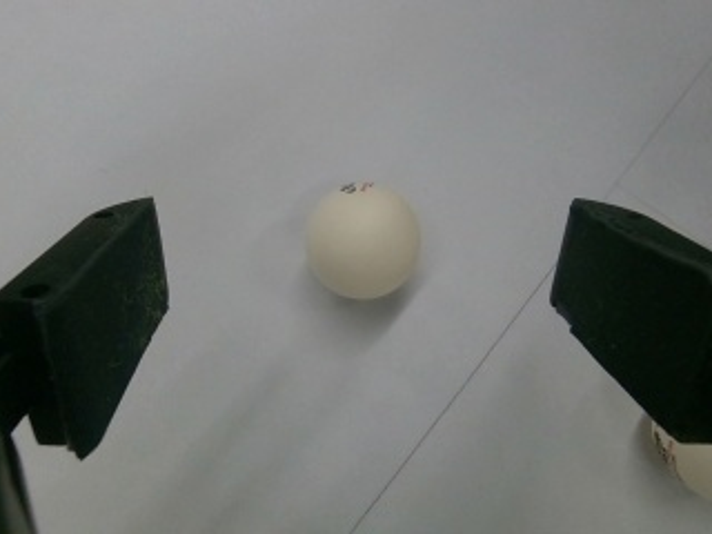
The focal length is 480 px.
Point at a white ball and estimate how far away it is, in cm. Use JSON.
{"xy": [363, 232], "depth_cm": 15.0}
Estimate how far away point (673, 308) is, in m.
0.073
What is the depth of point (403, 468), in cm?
15.7
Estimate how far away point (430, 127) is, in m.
0.219
